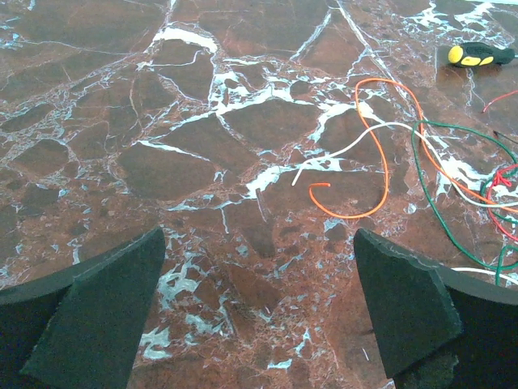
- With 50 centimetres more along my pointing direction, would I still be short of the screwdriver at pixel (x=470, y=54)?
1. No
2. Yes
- 1. No
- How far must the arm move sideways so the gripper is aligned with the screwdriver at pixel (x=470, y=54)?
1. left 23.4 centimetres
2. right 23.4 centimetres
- 2. right 23.4 centimetres
